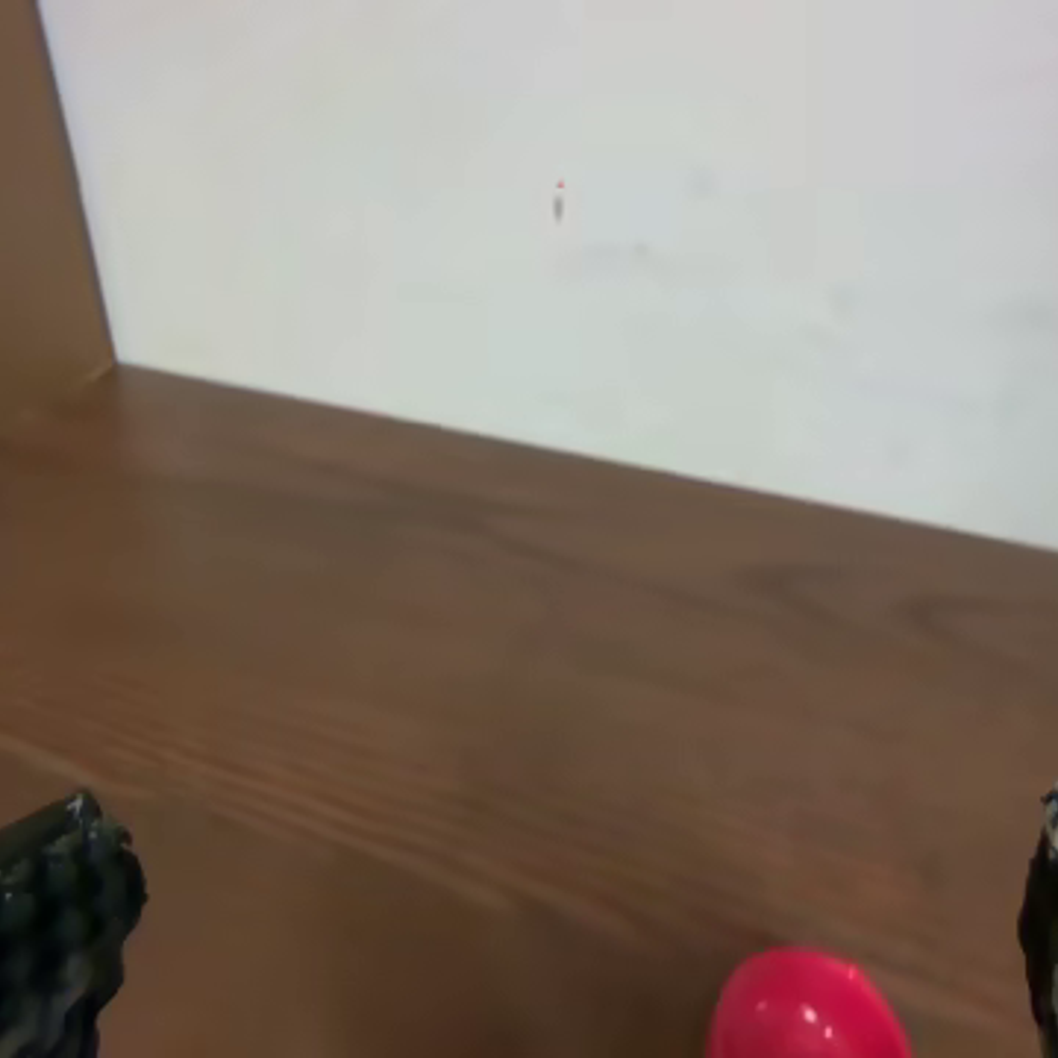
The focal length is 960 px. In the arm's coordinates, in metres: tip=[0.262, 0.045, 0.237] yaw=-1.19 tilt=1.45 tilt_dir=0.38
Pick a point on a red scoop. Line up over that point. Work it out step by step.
Red scoop: at (800, 1003)
Going straight down, the gripper lands: below the picture
Gap right in the picture ≈ 0.088 m
Gap up in the picture ≈ 0.124 m
Picture right, in the arm's axes = (cos(yaw), sin(yaw)) = (cos(-1.19), sin(-1.19)) = (0.372, -0.928)
Picture up, in the arm's axes = (-sin(yaw), cos(yaw)) = (0.928, 0.372)
Move = gap right * picture right + gap up * picture up = 0.088 * (0.372, -0.928) + 0.124 * (0.928, 0.372) = (0.148, -0.036) m
Target = tip + move = (0.262, 0.045) + (0.148, -0.036) = (0.410, 0.009) m
Distance to move = sqrt(0.148^2 + (-0.036)^2) = 0.152 m
Lined up before the move (within 0.02 m)? 0.152 >= 0.02, so no
